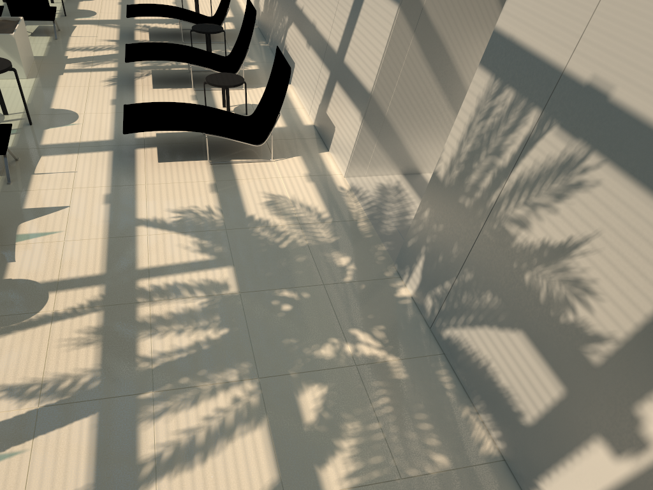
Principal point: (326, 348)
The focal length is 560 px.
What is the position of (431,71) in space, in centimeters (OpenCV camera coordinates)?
(122, -322, 648)

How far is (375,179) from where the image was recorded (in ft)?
23.5

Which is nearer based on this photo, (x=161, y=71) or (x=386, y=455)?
(x=386, y=455)

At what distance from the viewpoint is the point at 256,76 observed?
972 cm

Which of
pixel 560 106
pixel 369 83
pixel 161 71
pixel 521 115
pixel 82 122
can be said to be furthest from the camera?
pixel 161 71

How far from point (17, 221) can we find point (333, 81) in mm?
4442

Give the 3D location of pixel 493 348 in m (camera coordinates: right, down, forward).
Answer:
(1.27, 0.00, 4.22)

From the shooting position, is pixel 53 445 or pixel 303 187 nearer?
pixel 53 445

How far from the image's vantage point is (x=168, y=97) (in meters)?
8.73

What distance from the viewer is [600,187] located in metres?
3.35

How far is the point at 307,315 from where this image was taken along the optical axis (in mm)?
5097

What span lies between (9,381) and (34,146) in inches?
169

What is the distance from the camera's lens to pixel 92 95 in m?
8.58

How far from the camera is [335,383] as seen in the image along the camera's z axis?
4.50m

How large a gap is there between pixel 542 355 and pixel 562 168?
1.24 m

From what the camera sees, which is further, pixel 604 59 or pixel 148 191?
pixel 148 191

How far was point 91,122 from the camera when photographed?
7846mm

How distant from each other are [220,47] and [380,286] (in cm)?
787

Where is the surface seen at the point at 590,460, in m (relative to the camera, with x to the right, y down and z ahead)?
(1.59, 0.67, 3.34)

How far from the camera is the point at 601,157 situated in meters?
3.36

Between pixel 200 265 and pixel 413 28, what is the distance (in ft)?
11.6

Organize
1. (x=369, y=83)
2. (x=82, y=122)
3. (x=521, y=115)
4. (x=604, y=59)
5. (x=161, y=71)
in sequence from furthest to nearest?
1. (x=161, y=71)
2. (x=82, y=122)
3. (x=369, y=83)
4. (x=521, y=115)
5. (x=604, y=59)

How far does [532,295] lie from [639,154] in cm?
109
